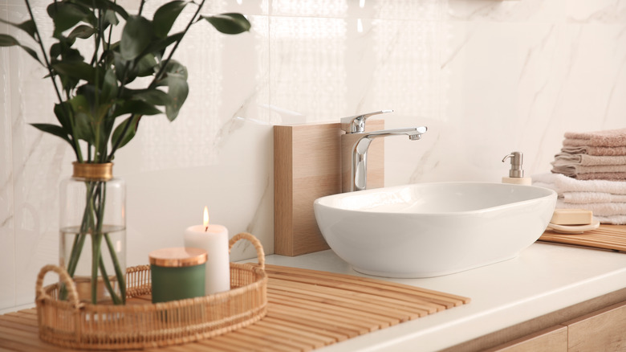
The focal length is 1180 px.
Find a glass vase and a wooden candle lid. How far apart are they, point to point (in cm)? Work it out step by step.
Glass vase: at (93, 233), depth ≈ 177.9 cm
Wooden candle lid: at (178, 257), depth ≈ 180.8 cm
Gap in the image plane ≈ 13.1 cm
Depth gap = 180.8 − 177.9 = 2.9 cm
Straight-line distance = √(gap in the image plane² + depth gap²) = √(13.1² + 2.9²) = 13.4 cm
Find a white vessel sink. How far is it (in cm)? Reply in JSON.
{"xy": [432, 226], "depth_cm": 208.4}
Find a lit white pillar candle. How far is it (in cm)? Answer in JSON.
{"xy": [213, 251], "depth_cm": 189.9}
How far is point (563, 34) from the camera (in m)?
3.173
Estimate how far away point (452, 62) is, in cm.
282.1
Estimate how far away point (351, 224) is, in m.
2.123
